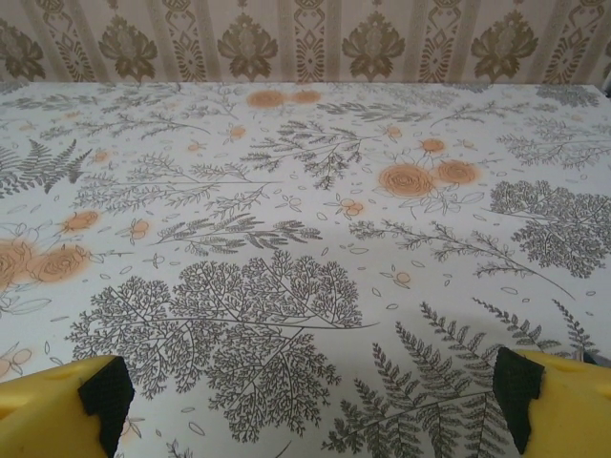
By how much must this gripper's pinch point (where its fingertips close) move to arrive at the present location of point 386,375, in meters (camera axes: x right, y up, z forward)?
(0.036, -0.034, 0.083)

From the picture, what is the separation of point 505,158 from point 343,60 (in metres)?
0.22

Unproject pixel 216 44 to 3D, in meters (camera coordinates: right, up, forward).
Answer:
(-0.104, 0.209, 0.419)

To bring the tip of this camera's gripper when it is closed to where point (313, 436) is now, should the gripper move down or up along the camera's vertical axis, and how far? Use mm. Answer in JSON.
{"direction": "down", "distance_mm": 53}

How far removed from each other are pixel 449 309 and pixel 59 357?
0.20 metres

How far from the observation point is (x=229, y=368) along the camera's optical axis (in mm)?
181

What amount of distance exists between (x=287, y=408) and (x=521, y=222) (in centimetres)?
19.1

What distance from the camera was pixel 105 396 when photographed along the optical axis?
8.3 centimetres

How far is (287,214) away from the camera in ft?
0.84

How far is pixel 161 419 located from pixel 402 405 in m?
0.11

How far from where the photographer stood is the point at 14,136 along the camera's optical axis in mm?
342

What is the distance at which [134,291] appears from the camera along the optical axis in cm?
21.5

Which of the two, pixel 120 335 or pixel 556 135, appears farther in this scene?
pixel 556 135

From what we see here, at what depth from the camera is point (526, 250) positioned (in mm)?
229

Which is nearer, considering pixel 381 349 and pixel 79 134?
pixel 381 349

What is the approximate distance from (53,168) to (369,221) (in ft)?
0.86

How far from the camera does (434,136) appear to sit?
1.058 feet

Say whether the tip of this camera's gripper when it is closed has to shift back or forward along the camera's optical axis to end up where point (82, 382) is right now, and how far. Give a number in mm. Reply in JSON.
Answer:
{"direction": "back", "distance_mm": 18}

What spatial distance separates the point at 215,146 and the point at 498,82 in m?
0.33

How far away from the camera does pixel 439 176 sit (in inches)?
11.14

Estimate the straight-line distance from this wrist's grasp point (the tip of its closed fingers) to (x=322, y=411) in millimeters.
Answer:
86

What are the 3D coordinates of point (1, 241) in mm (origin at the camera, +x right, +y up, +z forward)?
(-205, -9, 246)

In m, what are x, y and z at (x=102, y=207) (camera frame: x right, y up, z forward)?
(-0.149, 0.015, 0.268)

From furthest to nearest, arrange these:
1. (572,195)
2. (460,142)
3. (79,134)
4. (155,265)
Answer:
1. (79,134)
2. (460,142)
3. (572,195)
4. (155,265)

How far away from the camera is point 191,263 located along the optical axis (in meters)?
0.23

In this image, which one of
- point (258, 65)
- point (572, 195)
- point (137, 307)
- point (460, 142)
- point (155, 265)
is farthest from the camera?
point (258, 65)

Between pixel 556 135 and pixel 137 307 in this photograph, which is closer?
pixel 137 307
